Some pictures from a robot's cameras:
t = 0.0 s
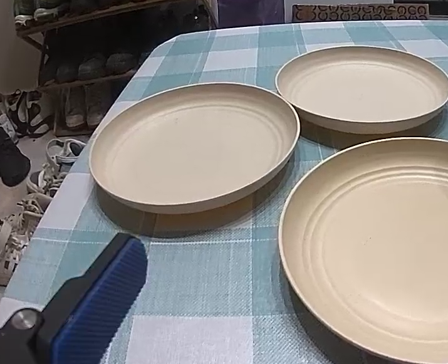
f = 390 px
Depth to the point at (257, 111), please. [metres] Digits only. 0.397
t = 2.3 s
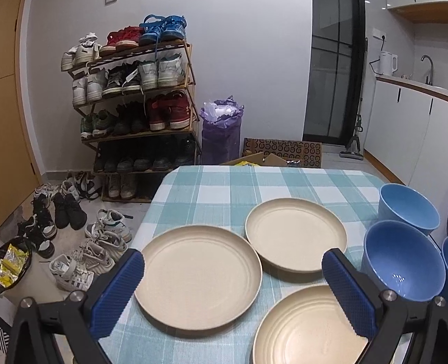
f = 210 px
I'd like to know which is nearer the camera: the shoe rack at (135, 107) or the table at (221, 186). table
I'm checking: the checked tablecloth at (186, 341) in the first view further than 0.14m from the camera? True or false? true
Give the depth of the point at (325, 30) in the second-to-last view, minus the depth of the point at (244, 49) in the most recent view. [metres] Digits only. -0.401
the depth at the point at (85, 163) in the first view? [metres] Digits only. 0.383
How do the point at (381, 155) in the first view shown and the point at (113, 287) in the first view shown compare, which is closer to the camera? point at (113, 287) in the first view shown
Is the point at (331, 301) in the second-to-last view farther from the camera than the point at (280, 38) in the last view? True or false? false
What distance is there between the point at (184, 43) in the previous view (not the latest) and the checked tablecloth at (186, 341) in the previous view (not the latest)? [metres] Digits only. 0.529
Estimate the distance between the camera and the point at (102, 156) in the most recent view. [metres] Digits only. 1.160
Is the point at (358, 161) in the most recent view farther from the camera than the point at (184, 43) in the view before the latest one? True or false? true
